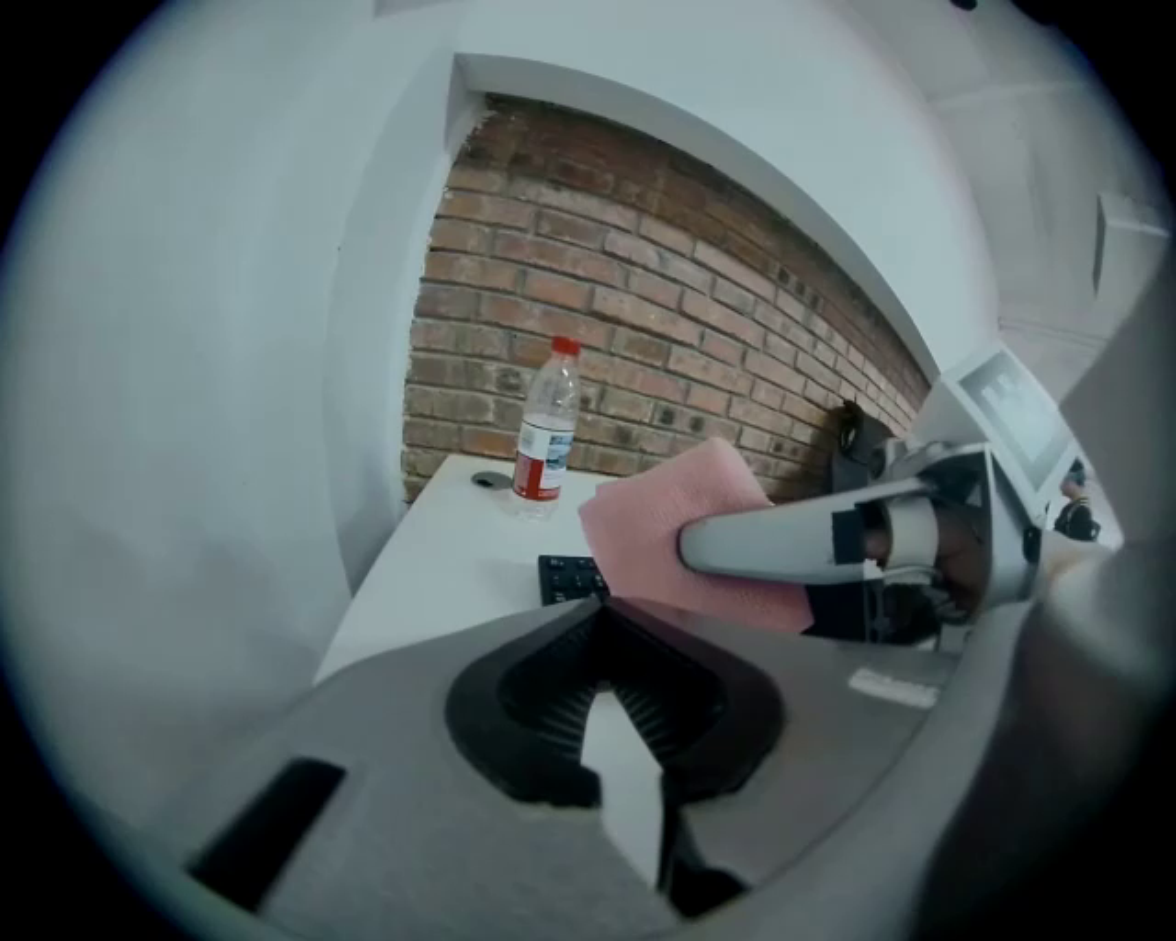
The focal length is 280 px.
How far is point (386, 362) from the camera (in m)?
0.373
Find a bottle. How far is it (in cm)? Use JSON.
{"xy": [554, 399], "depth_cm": 30.4}
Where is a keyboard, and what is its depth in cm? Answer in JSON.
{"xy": [565, 576], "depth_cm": 23.6}
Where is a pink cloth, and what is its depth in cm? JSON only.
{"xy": [634, 517], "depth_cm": 14.2}
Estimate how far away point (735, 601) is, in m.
0.112
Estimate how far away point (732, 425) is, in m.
0.616
